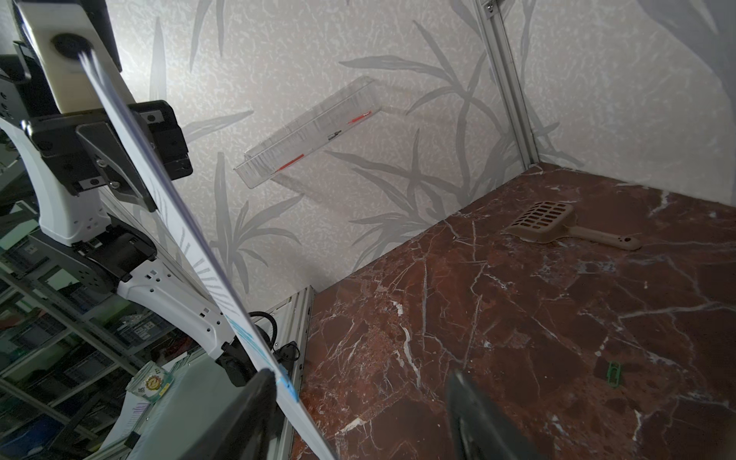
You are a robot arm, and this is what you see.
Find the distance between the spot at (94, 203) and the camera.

around 38.9 centimeters

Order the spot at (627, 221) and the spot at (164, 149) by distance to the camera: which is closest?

the spot at (164, 149)

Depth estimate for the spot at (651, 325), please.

around 29.2 centimeters

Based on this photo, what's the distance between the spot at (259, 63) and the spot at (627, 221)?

around 78.0 centimeters

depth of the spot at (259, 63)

around 61.7 centimeters

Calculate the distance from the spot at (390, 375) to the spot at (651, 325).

around 33.2 centimeters

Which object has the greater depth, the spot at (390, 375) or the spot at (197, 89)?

the spot at (197, 89)

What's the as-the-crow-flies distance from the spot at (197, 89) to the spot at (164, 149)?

around 48.4 centimeters

